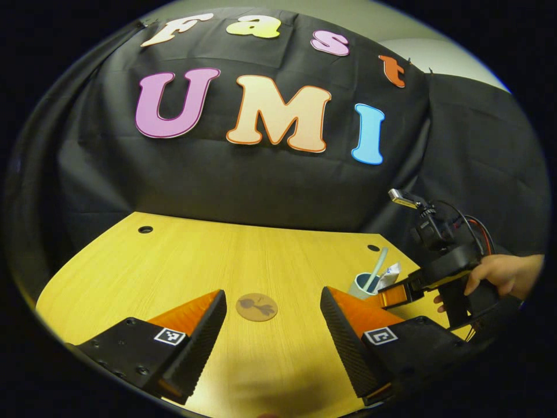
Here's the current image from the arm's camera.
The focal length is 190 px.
> Could you work out the distance between point (378, 89) and point (376, 165)?
(A) 829 millimetres
(B) 405 millimetres
(B)
> From where this photo was taken, how far away is the cup near (361, 281)?
(A) 537 millimetres
(B) 340 millimetres
(B)
> point (227, 90) further from lens than the coaster near (256, 306)
(A) Yes
(B) No
(A)
> Is point (308, 199) in excess of 1400 millimetres from the lens?
(A) No
(B) Yes
(A)
